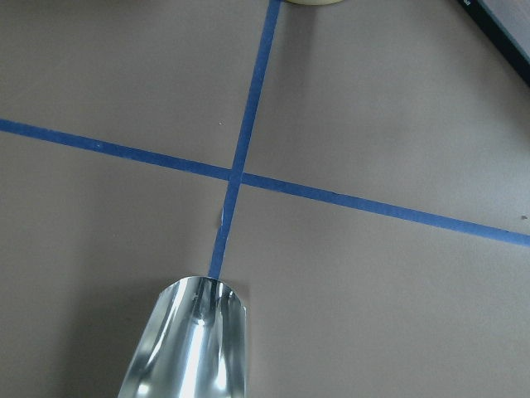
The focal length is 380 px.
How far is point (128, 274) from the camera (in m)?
0.325
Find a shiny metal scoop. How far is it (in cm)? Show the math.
Position in the image: (190, 351)
Edge pixels: (142, 337), (244, 337)
Size in the image = 244 - 142 = 102 px
Actual size ≈ 8.2 cm
Depth = focal length * actual size / size in the image = 380 * 8.2 / 102 = 30.5 cm
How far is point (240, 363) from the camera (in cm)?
31.7
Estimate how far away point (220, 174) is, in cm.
33.0
